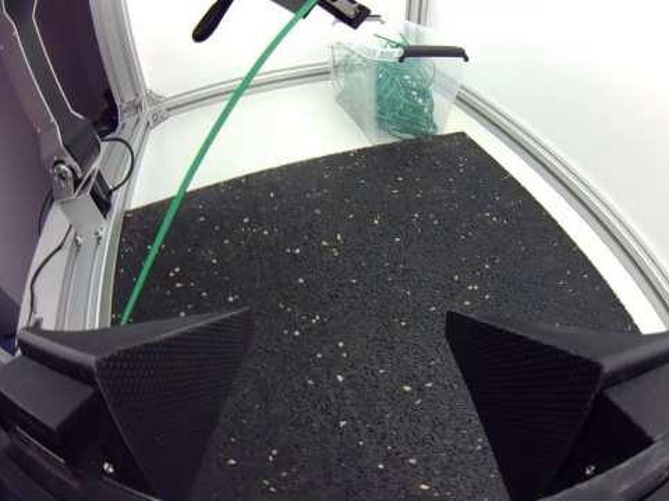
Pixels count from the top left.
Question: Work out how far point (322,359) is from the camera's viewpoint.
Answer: The camera is separated from point (322,359) by 10.8 in.

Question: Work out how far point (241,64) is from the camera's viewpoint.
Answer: The camera is separated from point (241,64) by 25.3 in.

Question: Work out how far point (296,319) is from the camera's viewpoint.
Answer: The camera is separated from point (296,319) by 11.8 in.

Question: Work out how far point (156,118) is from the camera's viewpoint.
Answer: The camera is separated from point (156,118) by 24.0 in.

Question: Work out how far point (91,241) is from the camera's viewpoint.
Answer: The camera is separated from point (91,241) by 13.5 in.

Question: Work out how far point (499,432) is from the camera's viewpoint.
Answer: The camera is separated from point (499,432) by 2.5 in.

